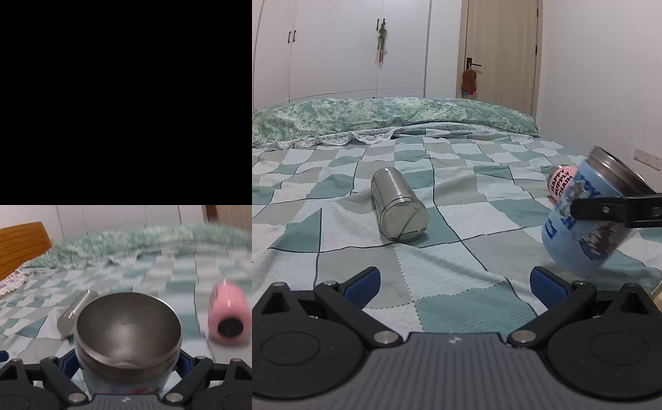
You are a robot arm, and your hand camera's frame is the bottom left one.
closer: pixel x=113, y=368 or the pink cup at x=230, y=313	pixel x=113, y=368
camera-nearest of pixel x=22, y=213 and pixel x=103, y=270	pixel x=103, y=270
range the pink cup at x=230, y=313 to pixel x=113, y=368	21.2 centimetres
d(pixel x=243, y=344, pixel x=103, y=270)	73.2 centimetres
d(pixel x=62, y=351, pixel x=22, y=213)	204.0 centimetres
distance from camera to pixel x=89, y=229	211.9 centimetres
